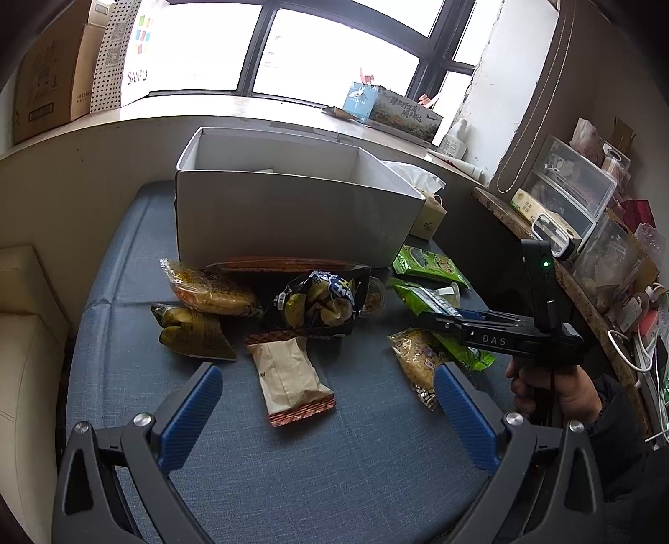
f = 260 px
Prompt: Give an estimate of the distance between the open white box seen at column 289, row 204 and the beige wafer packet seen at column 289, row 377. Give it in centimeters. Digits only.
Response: 16.2

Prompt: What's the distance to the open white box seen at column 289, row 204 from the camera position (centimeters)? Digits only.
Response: 24.4

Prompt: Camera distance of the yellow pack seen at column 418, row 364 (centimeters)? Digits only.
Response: 23.8

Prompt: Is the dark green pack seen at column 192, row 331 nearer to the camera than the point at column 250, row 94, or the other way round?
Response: dark green pack seen at column 192, row 331

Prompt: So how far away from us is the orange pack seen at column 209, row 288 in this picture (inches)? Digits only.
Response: 7.9

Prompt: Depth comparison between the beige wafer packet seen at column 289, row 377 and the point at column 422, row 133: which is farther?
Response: point at column 422, row 133

